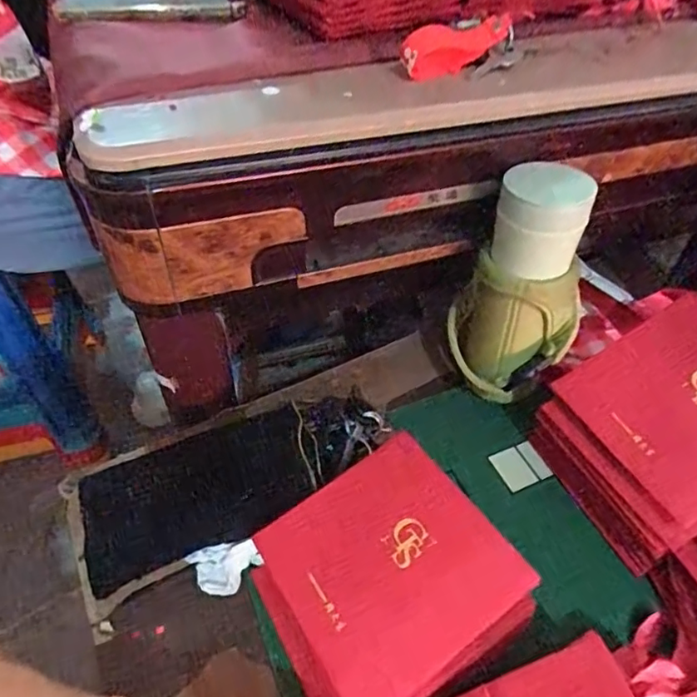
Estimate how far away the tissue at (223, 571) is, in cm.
41.7
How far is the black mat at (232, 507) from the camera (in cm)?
46.2
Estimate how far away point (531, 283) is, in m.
0.427
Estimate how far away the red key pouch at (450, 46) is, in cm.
41.7
